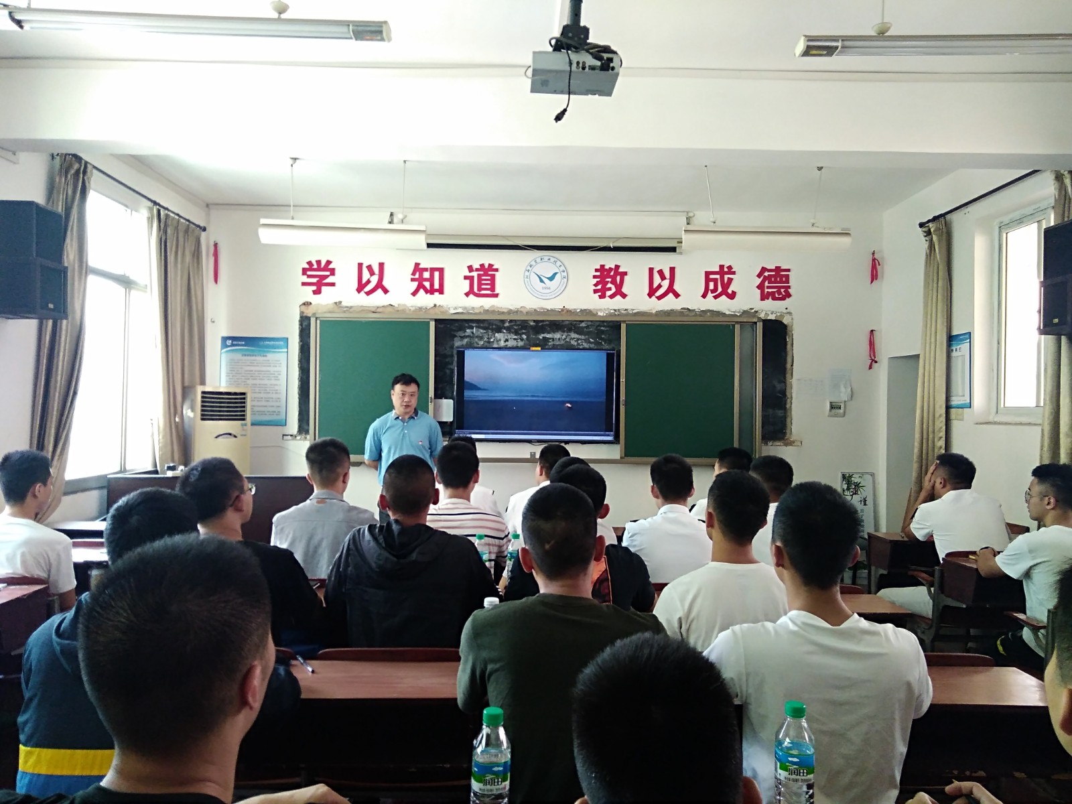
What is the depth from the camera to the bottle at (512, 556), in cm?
330.4
